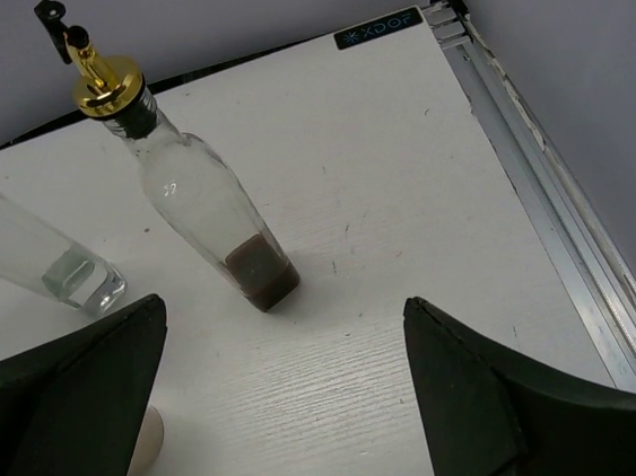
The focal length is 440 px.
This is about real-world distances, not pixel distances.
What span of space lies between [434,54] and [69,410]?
549mm

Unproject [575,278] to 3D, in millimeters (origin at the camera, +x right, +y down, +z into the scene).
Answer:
(228, 36, 396)

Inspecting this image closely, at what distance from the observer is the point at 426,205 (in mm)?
445

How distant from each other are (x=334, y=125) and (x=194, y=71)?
256mm

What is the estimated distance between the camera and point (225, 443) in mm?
379

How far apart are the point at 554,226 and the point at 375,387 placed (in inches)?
9.02

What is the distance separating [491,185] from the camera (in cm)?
44.0

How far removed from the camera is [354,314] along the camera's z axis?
0.409 m

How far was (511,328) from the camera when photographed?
0.374 metres

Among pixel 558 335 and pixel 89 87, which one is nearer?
pixel 89 87

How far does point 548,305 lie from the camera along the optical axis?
37.7cm

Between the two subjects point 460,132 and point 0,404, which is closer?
point 0,404

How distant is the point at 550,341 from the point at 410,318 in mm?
278

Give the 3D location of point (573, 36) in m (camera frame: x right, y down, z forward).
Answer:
(0.227, -0.179, 0.406)

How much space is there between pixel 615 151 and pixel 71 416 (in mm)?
450

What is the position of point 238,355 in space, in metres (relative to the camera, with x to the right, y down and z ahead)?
(-0.075, 0.112, 0.414)

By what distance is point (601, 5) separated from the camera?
0.361m

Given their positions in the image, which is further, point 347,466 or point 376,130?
point 376,130

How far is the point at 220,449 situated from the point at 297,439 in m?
0.070

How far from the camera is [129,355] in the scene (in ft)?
0.374

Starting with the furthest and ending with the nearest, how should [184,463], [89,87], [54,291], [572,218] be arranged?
[572,218]
[54,291]
[184,463]
[89,87]

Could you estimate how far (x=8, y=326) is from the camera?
487 mm

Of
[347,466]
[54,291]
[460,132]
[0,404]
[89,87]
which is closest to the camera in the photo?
[0,404]
